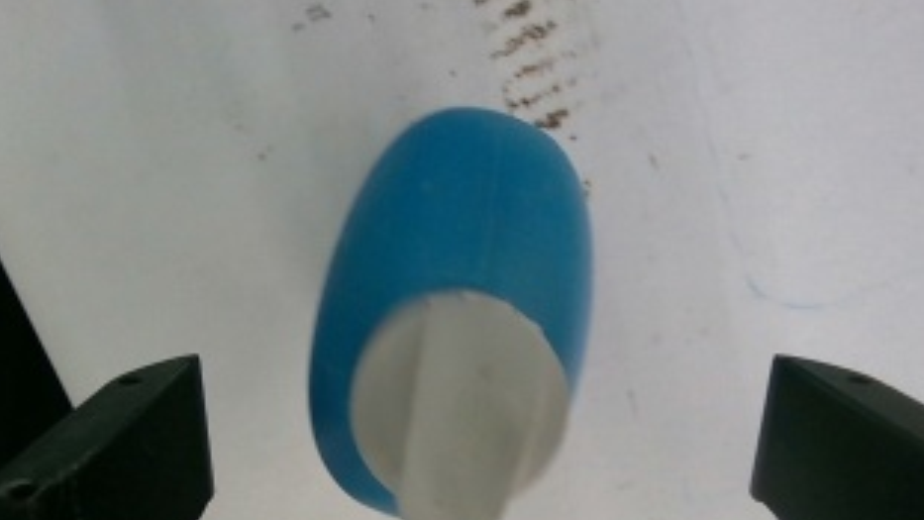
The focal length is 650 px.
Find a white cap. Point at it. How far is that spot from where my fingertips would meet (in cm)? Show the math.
Where the fingertips would meet: pixel (471, 387), depth: about 11.2 cm
White cap: pixel (462, 411), depth: about 9.0 cm
Ahead = object depth - fingertip depth = 9.0 - 11.2 = -2.2 cm
Right of the fingertips: about -0.3 cm
Down from the fingertips: about 0.2 cm
Distance = sqrt(ahead^2 + right^2 + down^2) = sqrt((-2.2)^2 + (-0.3)^2 + 0.2^2) = 2.2 cm
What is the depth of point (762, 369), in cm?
29.4
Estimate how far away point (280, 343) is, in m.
0.284
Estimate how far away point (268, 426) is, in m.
0.292
